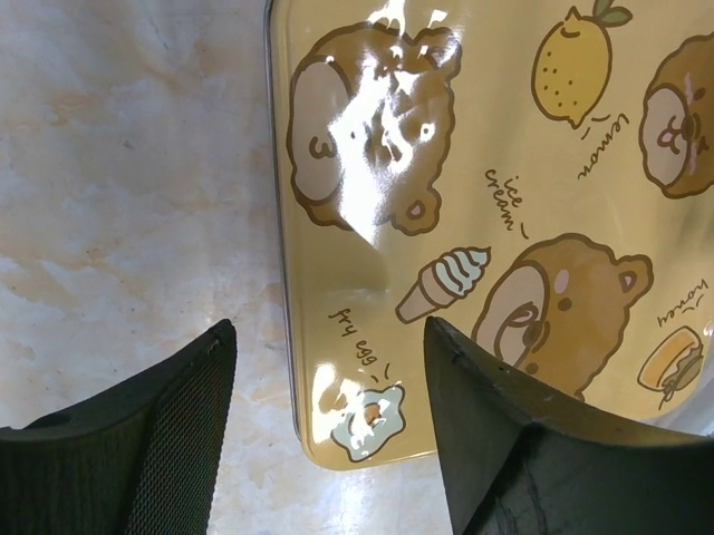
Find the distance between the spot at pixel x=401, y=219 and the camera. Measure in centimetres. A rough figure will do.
16 cm

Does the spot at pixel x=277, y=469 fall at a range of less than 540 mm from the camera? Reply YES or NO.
YES

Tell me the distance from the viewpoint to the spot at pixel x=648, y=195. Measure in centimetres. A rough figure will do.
18 cm

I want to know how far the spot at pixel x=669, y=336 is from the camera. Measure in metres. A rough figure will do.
0.21 m

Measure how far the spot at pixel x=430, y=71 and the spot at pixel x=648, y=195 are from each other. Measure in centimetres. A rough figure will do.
10 cm

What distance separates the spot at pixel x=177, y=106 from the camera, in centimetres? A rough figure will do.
18 cm

